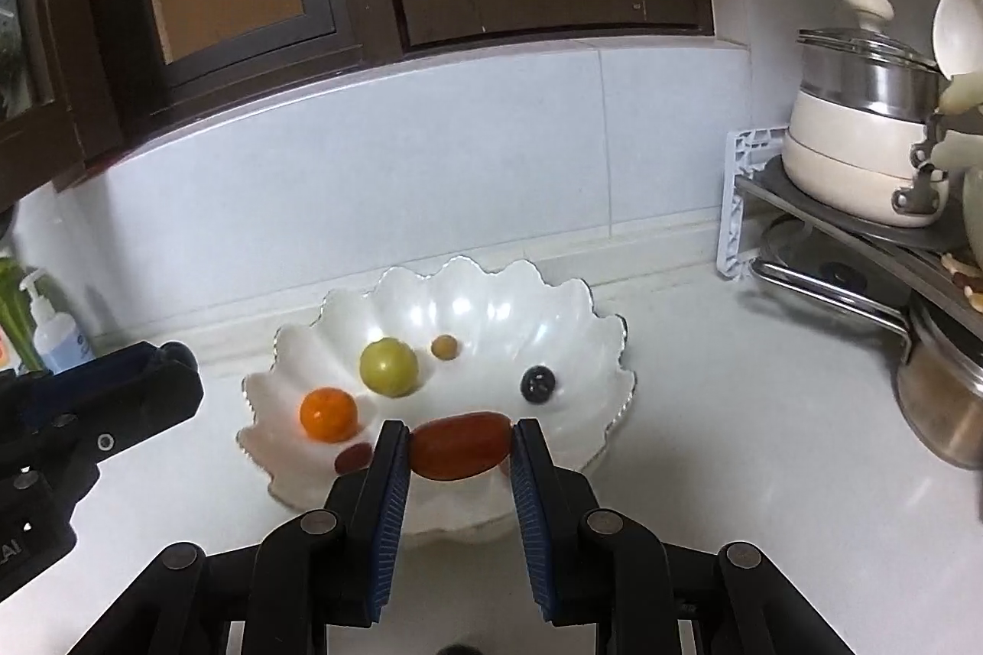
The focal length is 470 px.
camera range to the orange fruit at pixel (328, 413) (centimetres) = 34
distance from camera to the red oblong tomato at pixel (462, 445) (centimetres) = 12
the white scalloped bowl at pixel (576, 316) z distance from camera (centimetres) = 37
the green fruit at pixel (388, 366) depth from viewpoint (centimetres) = 37
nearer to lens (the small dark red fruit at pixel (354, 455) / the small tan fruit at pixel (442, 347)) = small dark red fruit
